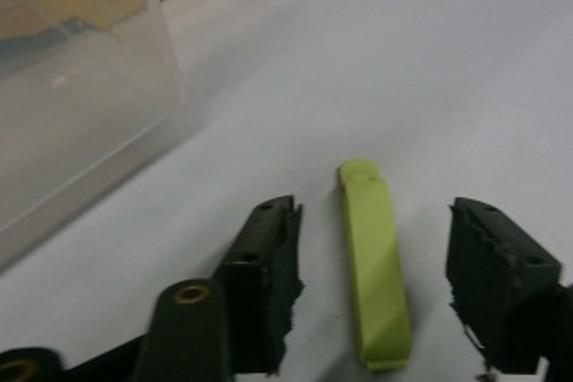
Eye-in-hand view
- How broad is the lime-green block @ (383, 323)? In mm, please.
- Just about 13 millimetres.
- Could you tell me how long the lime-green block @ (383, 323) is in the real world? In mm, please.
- Best guess, 66 millimetres.
